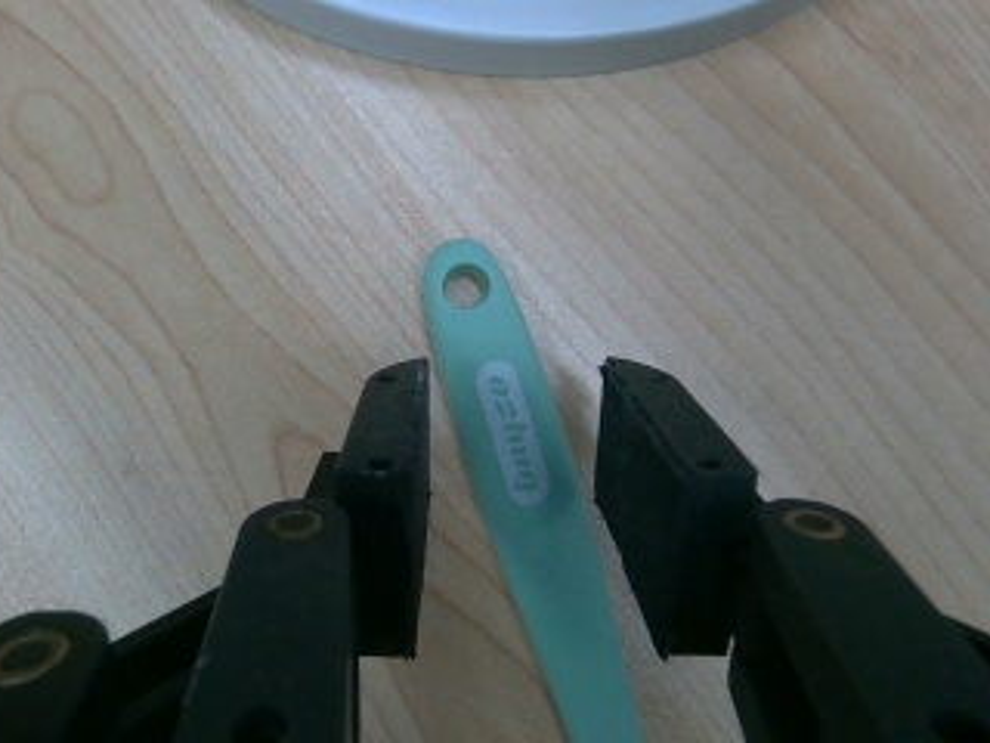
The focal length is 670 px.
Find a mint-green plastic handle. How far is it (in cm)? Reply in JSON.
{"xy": [521, 472], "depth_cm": 11.7}
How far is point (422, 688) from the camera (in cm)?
11.8
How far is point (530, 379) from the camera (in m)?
0.119
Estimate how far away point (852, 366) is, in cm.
12.2
